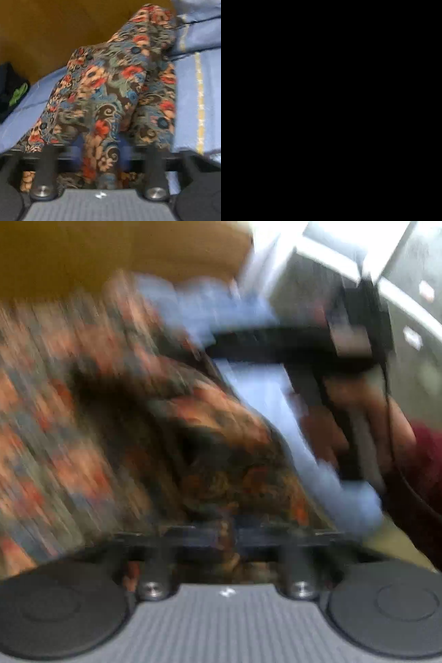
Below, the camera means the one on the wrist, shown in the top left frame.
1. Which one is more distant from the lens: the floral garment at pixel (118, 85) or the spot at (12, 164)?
the floral garment at pixel (118, 85)
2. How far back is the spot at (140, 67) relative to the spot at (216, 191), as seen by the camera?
0.133 m
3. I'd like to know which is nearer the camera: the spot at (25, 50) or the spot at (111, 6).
the spot at (111, 6)
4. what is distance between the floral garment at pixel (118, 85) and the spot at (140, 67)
0.034 m
